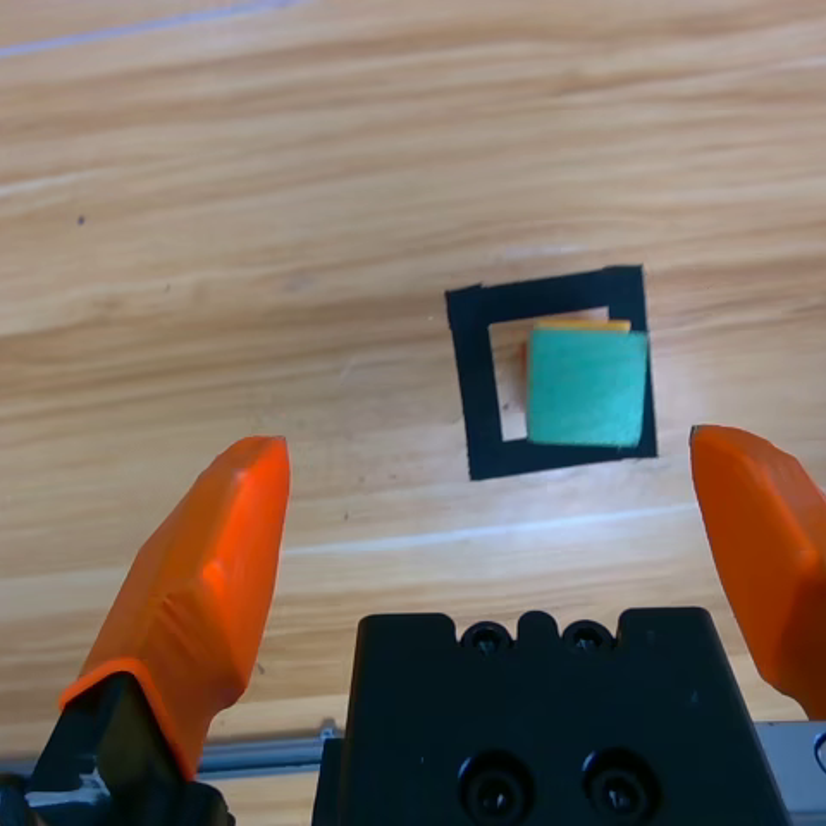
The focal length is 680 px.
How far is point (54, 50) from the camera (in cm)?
34.7
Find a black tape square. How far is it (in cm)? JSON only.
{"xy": [613, 288], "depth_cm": 35.0}
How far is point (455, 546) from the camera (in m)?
0.377
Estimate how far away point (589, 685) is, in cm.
7.2
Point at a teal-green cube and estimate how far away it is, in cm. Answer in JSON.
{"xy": [585, 374], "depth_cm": 27.7}
